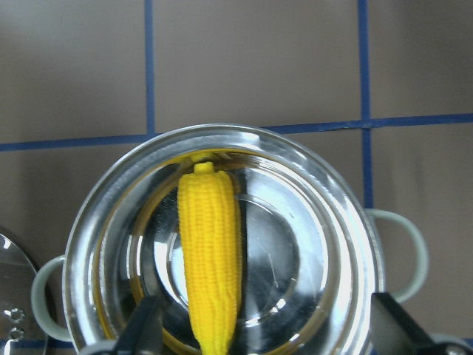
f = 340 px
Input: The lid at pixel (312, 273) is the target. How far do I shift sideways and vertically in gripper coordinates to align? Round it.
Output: Right by 6 cm, down by 5 cm.
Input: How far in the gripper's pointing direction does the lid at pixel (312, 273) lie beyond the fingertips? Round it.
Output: 16 cm.
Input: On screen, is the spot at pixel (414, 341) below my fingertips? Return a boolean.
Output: True.
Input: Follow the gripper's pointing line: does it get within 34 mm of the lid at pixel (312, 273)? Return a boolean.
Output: False
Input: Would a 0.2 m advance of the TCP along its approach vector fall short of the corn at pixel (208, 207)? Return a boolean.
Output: False
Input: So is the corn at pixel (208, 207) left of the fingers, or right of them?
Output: Left.
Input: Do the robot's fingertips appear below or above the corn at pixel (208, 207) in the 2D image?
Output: Below.
